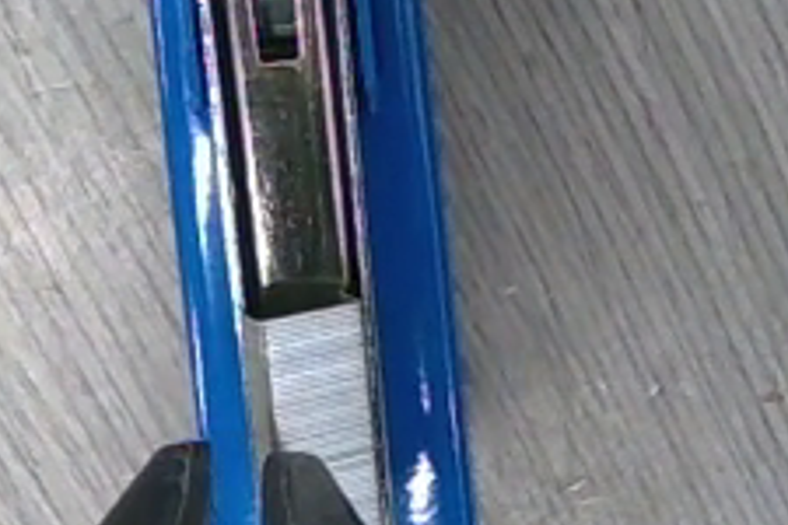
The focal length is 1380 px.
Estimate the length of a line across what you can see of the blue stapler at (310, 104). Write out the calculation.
Actual size ~ 3.0 cm
Opposite edges: (165, 119), (430, 92)
Apparent size = sqrt((430 - 165)**2 + (119 - 92)**2) = 266 px
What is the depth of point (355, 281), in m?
0.15
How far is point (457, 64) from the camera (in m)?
0.17
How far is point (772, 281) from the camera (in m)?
0.18
